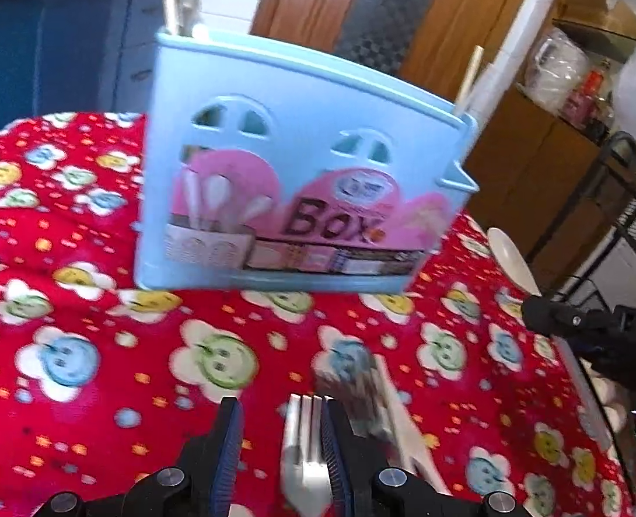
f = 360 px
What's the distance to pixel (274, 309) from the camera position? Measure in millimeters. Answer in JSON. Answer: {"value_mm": 188}
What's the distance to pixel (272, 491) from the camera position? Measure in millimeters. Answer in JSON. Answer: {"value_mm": 127}
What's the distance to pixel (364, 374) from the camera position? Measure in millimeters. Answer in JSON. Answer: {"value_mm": 179}
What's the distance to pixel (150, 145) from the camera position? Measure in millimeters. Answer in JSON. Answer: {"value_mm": 140}
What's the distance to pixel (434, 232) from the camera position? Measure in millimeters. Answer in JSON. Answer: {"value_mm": 225}
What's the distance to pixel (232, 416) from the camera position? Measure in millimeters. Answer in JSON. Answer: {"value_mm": 104}
